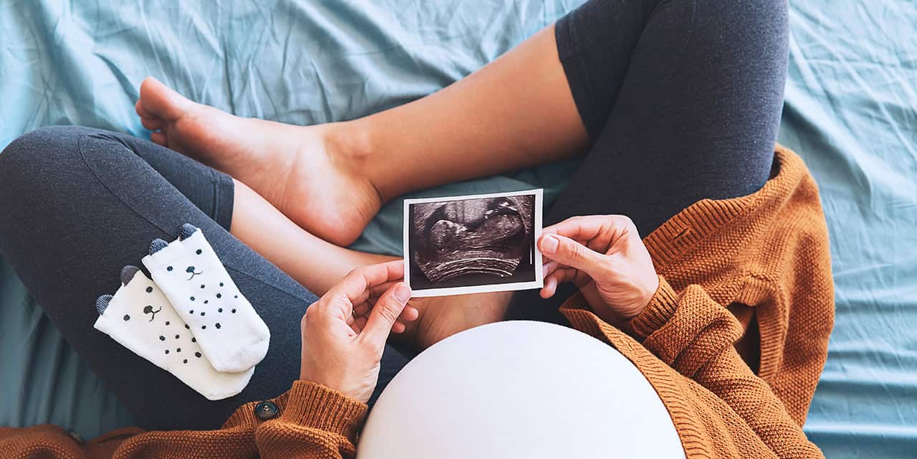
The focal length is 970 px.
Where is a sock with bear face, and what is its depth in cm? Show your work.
Location: (162, 336)
Edges: (102, 295), (232, 395)
Size in pixels = √((232 − 102)² + (395 − 295)²) = 164 px
True size ≈ 12.2 cm
Distance = focal length × true size / size in pixels = 970 × 12.2 / 164 = 72.2 cm
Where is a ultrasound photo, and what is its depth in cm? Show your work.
Location: (472, 242)
Edges: (405, 252), (540, 233)
Size in pixels = √((540 − 405)² + (252 − 233)²) = 136 px
True size ≈ 10.2 cm
Distance = focal length × true size / size in pixels = 970 × 10.2 / 136 = 72.8 cm
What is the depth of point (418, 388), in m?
0.584
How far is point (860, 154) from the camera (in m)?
0.929
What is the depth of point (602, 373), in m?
0.585
